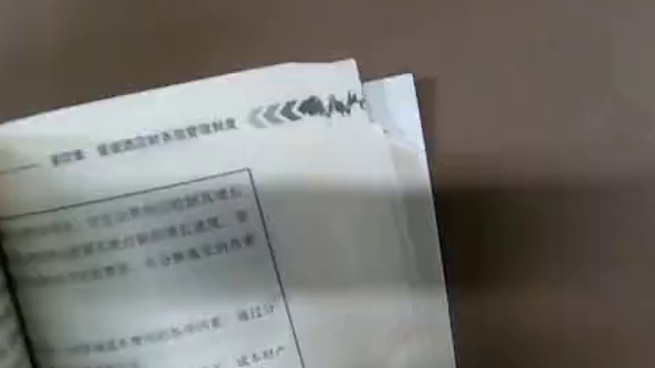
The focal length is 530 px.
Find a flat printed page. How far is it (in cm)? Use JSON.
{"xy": [205, 291], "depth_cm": 15.0}
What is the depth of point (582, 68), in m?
0.131
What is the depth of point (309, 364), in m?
0.153
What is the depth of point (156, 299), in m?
0.150
